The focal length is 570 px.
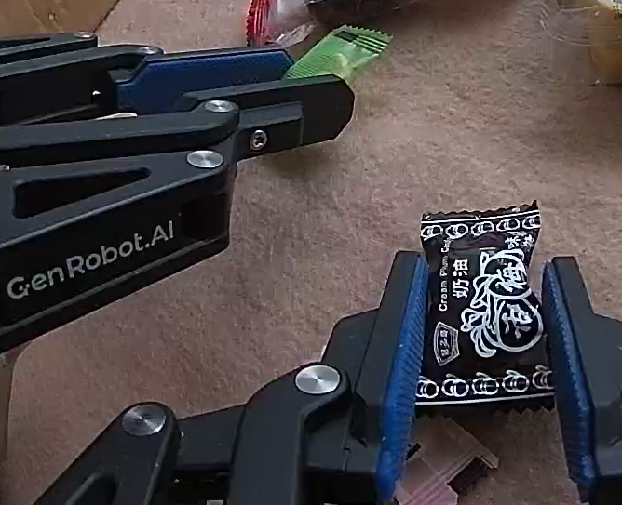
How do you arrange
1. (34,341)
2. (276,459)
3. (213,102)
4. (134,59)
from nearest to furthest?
1. (276,459)
2. (213,102)
3. (134,59)
4. (34,341)

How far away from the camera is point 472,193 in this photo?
14.4 cm

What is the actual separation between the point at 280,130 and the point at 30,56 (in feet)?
0.275

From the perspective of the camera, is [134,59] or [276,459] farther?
[134,59]

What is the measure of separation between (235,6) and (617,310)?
0.202m

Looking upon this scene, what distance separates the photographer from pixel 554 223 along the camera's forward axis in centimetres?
13.1

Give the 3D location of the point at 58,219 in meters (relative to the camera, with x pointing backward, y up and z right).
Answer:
(-0.086, 0.003, -0.041)

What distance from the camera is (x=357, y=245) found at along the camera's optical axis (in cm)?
15.3

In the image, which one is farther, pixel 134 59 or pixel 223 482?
pixel 134 59

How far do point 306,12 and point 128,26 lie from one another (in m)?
0.128

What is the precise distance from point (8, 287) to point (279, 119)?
8.3 cm

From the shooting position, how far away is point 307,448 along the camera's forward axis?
78 millimetres

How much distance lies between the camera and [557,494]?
104 millimetres

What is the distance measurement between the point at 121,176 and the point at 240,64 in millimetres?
80

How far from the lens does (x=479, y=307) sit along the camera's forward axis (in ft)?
0.386

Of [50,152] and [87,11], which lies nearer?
[50,152]

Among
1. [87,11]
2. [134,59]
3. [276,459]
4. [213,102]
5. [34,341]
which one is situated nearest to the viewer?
[276,459]

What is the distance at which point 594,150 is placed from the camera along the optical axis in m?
0.136

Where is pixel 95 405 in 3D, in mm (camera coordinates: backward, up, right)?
(-165, -49, -68)

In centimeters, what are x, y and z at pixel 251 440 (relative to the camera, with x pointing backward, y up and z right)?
(-7.5, -2.6, -0.9)

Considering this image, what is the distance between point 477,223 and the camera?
13.1cm

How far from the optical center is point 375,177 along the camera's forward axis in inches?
6.31

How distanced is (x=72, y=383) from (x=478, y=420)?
0.125 m
